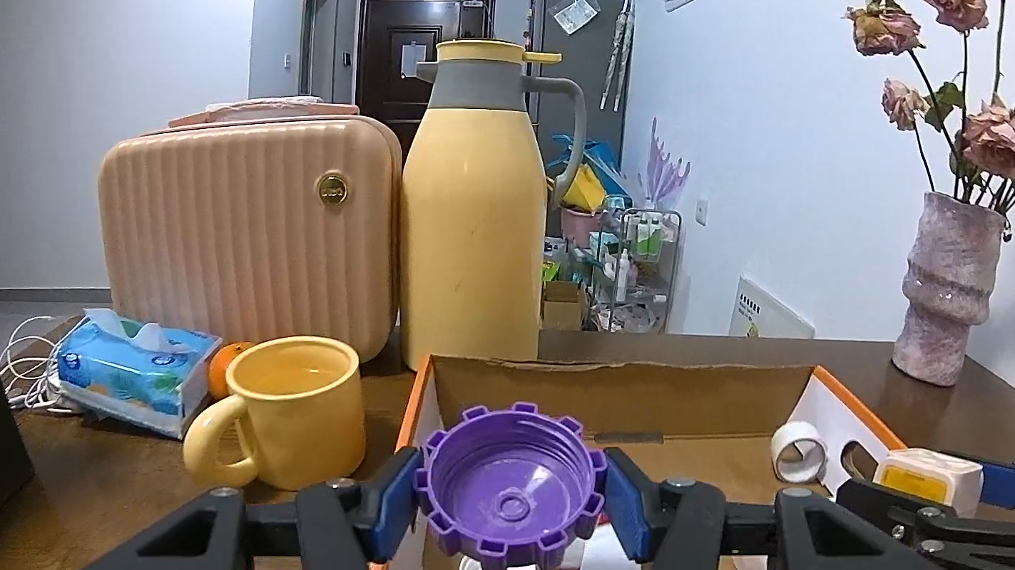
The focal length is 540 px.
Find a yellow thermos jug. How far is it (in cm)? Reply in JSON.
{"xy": [473, 209], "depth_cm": 44.9}
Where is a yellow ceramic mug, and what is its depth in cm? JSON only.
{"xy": [294, 405], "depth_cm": 31.2}
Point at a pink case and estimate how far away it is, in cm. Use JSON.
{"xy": [255, 231], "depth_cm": 42.8}
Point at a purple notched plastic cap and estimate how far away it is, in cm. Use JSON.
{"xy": [508, 485], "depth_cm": 15.0}
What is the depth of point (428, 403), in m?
0.361
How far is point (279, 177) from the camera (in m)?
0.414
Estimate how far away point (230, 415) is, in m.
0.299
